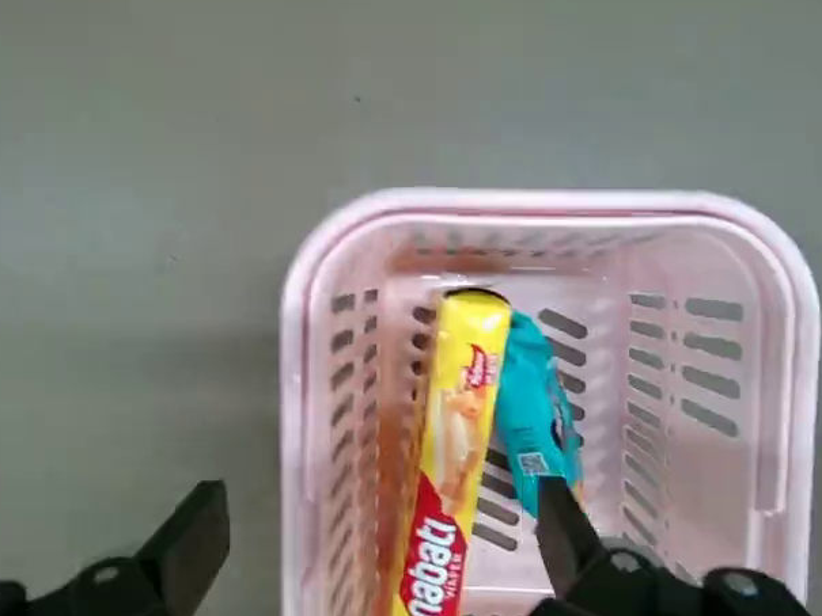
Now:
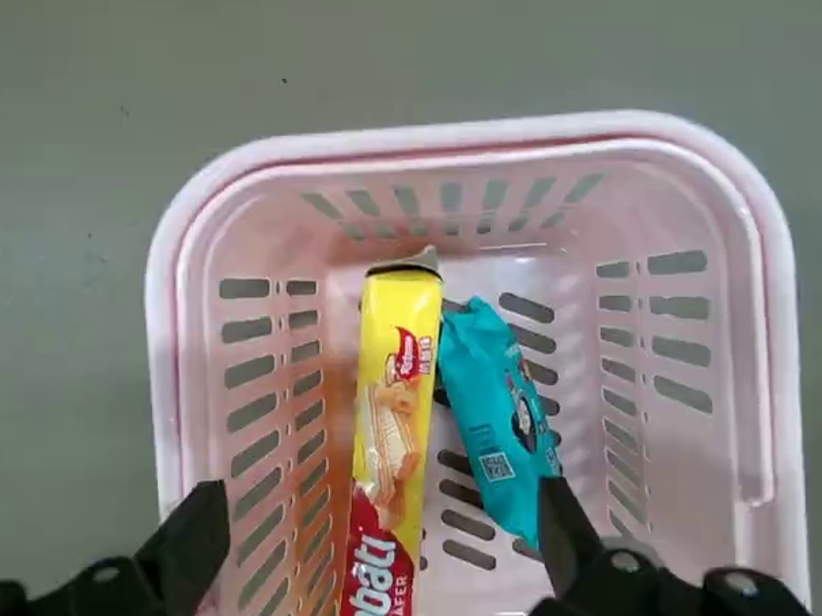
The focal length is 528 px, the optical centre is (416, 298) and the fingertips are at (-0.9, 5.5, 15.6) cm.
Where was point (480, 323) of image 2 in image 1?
[525, 337]
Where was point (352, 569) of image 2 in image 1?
[414, 545]
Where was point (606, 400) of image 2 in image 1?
[630, 412]
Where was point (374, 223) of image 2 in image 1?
[449, 247]
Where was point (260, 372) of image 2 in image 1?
[347, 376]
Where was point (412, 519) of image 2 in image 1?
[470, 506]
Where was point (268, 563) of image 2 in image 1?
[342, 539]
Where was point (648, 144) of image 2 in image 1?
[710, 221]
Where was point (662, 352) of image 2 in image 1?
[692, 380]
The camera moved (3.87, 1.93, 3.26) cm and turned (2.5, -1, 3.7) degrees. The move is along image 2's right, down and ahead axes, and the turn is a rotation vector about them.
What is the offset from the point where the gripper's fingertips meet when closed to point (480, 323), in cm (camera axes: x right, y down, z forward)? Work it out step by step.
Same point in image 1: (525, 337)
Lens distortion: small
With the camera's turn undone = (525, 337) rotated by (-2.5, 1, -3.7) degrees = (538, 353)
Shift in x = 538 - 480 = 58 px
Pixels from centre = 538 - 416 = 122 px
Depth = (focal length * move right - pixels from centre * move ahead) / shift = (528 * 3.87 - 122 * 3.26) / 58 = (2043.36 - 397.72) / 58 = 1645.64 / 58 = 28.4 cm
Right of the camera = (x - centre x) * depth / focal length = (480 - 416) * 28.4 / 528 = 3.4 cm
Down from the camera = (y - centre y) * depth / focal length = (323 - 298) * 28.4 / 528 = 1.3 cm
From the fingertips = (right, down, depth) - fingertips = (3.4, 1.3, 28.4) - (-0.9, 5.5, 15.6) = (4.3, -4.2, 12.8) cm
If I closed now, would that point be between the fingertips? no
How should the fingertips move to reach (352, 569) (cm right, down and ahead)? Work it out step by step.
Same point in image 1: (414, 545)
Lens distortion: small
With the camera's turn undone = (414, 545) rotated by (-2.5, 1, -3.7) degrees = (440, 573)
Shift in x = 440 - 352 = 88 px
Pixels from centre = 440 - 416 = 24 px
Depth = (focal length * move right - pixels from centre * move ahead) / shift = (528 * 3.87 - 24 * 3.26) / 88 = (2043.36 - 78.24) / 88 = 1965.12 / 88 = 22.3 cm
Right of the camera ≈ -2.7 cm
Down from the camera ≈ 11.6 cm
From the fingertips = (right, down, depth) - fingertips = (-2.7, 11.6, 22.3) - (-0.9, 5.5, 15.6) = (-1.8, 6.1, 6.7) cm
If I closed now, would that point be between the fingertips? no
